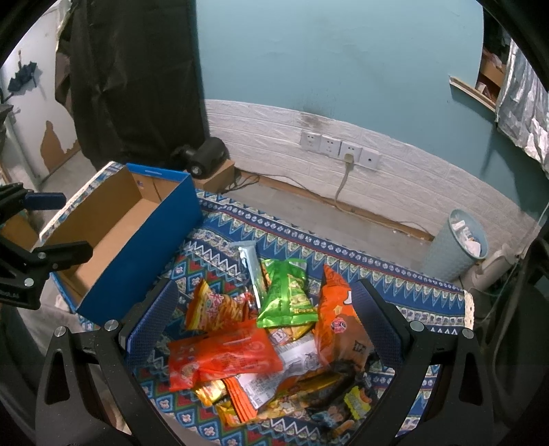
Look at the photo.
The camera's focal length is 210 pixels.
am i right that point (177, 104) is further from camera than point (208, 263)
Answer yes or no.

Yes.

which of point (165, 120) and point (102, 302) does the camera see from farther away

Point (165, 120).

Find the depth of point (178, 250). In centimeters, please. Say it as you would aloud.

Thirty-eight centimetres.

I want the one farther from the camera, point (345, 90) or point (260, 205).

Point (260, 205).

